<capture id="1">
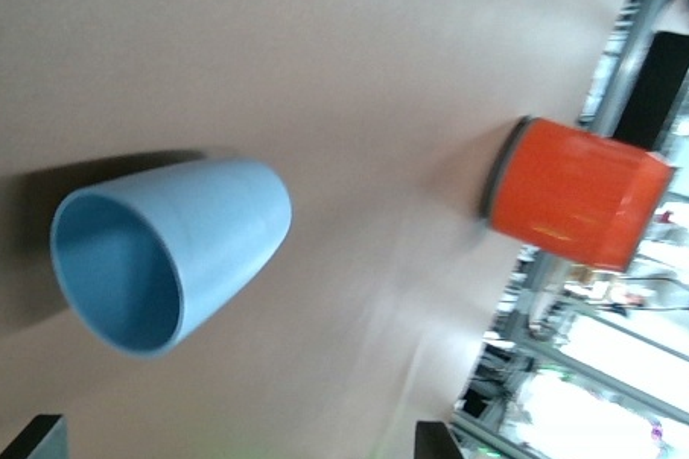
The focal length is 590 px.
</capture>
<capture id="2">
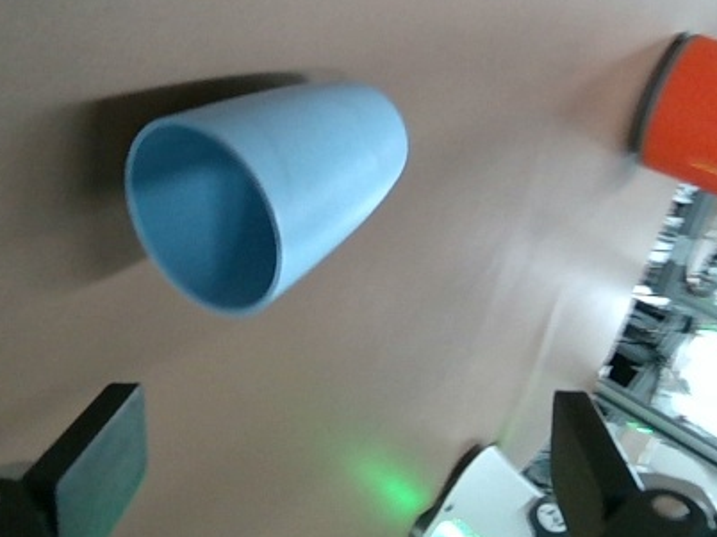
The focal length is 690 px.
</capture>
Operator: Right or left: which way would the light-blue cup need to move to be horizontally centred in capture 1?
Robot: right
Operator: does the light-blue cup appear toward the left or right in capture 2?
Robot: left
